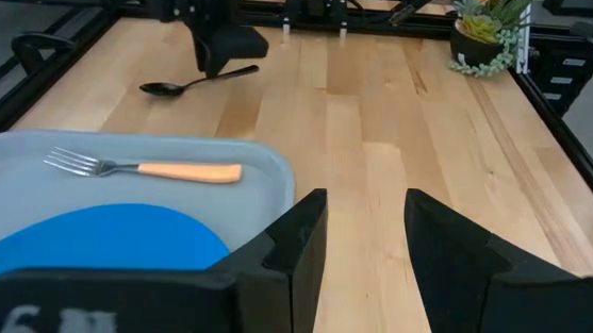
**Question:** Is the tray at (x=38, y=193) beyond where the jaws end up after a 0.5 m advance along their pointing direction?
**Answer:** No.

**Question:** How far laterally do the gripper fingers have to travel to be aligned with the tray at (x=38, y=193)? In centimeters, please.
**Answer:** Left by 31.7 cm.

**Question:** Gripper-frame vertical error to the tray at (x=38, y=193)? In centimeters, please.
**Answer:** Down by 11.2 cm.

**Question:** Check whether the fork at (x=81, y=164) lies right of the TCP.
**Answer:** No.

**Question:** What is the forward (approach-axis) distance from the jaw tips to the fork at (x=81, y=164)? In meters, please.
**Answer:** 0.257 m.

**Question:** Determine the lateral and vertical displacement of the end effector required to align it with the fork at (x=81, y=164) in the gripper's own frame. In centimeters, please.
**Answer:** Left by 29.6 cm / down by 9.6 cm.

